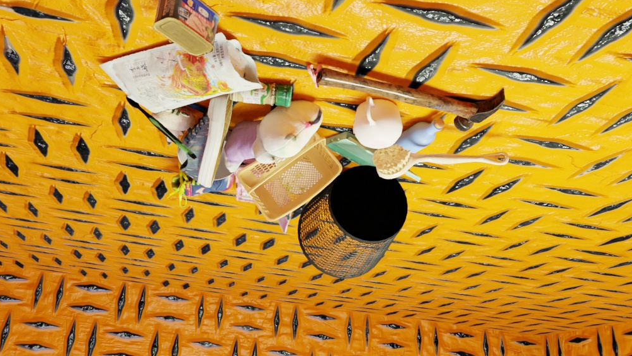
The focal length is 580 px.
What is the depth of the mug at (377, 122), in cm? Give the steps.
Edge pixels: (377, 98), (377, 149)
Physical span across the line of sight ≈ 9.2 cm
Apparent span = 149 - 98 = 51 px
Depth = focal length × physical span / apparent span = 580 × 9.2 / 51 = 104.6 cm
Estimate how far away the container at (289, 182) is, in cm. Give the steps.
Edge pixels: (253, 200), (331, 151)
Physical span across the line of sight ≈ 18.5 cm
Apparent span = √((331 - 253)² + (200 - 151)²) = 92 px
Depth = focal length × physical span / apparent span = 580 × 18.5 / 92 = 116.6 cm
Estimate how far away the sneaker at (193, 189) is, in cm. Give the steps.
Edge pixels: (170, 182), (231, 187)
Physical span across the line of sight ≈ 14.1 cm
Apparent span = √((231 - 170)² + (187 - 182)²) = 61 px
Depth = focal length × physical span / apparent span = 580 × 14.1 / 61 = 134.1 cm
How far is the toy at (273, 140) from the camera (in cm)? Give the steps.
Edge pixels: (224, 152), (322, 118)
Physical span across the line of sight ≈ 19.8 cm
Apparent span = √((322 - 224)² + (152 - 118)²) = 104 px
Depth = focal length × physical span / apparent span = 580 × 19.8 / 104 = 110.4 cm
